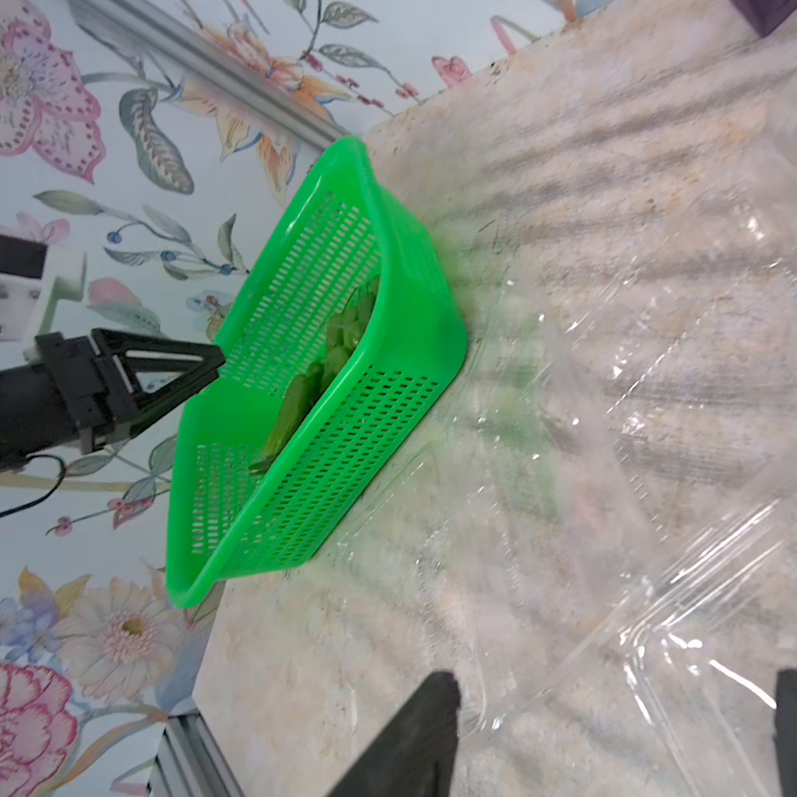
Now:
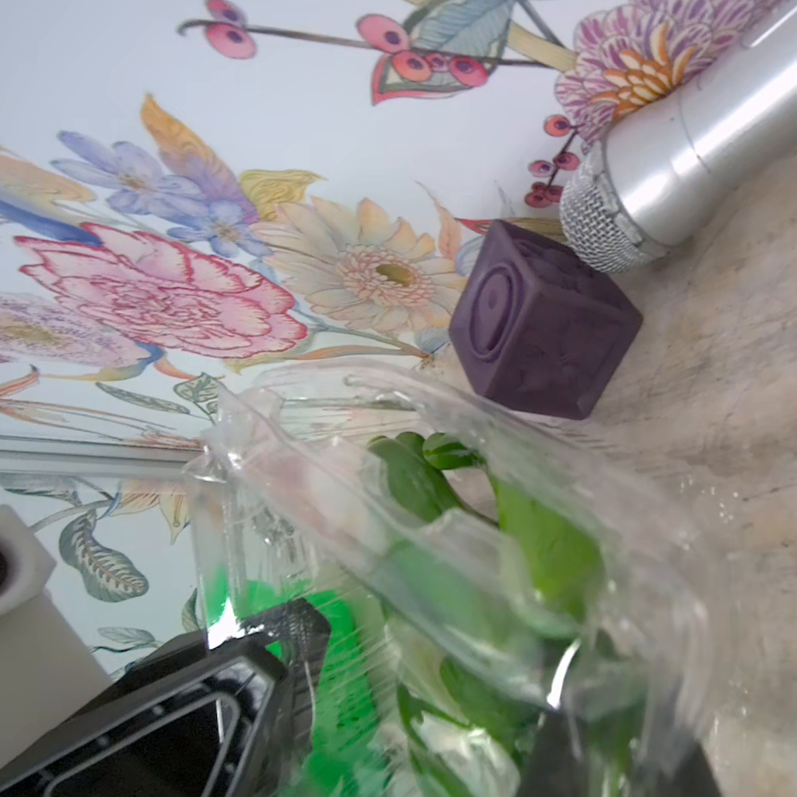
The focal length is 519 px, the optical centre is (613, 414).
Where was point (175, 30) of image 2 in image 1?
out of view
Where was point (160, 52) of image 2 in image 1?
out of view
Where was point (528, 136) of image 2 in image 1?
out of view
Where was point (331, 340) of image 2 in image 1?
out of view
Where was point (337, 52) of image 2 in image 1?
out of view
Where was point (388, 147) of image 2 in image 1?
out of view
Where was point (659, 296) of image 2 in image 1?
out of view
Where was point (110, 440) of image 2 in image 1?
[190, 22]
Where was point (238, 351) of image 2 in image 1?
out of view
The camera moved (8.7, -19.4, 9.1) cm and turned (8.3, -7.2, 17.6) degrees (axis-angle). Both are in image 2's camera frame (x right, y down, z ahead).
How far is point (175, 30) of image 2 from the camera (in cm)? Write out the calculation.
Match in image 1: out of view, so can't triangulate
Depth by eye ≈ 15.8 cm
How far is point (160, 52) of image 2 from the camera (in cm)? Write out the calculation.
Match in image 1: out of view, so can't triangulate
Depth by eye ≈ 16.4 cm
